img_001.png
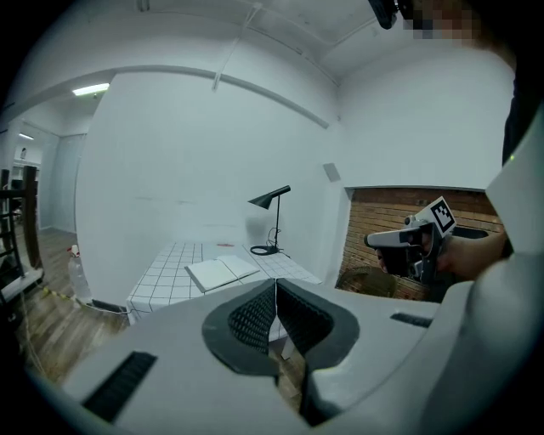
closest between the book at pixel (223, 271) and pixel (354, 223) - the book at pixel (223, 271)
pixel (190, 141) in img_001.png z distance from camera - 77.1 centimetres
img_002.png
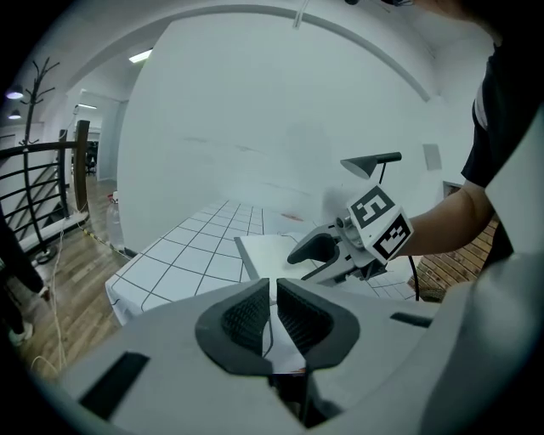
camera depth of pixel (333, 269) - 17.0 centimetres
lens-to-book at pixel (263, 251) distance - 32.9 centimetres
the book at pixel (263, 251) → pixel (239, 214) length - 25.6 centimetres
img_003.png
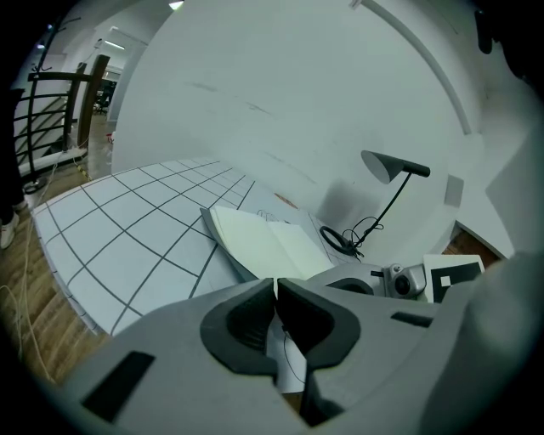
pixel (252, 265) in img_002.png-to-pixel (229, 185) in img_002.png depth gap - 39.7 centimetres
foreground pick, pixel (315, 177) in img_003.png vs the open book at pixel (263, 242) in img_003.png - the open book at pixel (263, 242) in img_003.png
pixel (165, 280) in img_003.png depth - 10.8 centimetres
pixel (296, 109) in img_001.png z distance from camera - 110.9 centimetres
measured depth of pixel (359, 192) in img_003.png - 60.0 centimetres
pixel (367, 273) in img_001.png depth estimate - 104.4 centimetres
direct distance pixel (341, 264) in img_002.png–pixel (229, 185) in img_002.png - 65.2 centimetres
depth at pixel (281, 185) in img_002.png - 69.0 centimetres
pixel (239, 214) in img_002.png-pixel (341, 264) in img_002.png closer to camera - pixel (341, 264) in img_002.png
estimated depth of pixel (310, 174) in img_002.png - 68.0 centimetres
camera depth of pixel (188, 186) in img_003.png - 26.7 centimetres
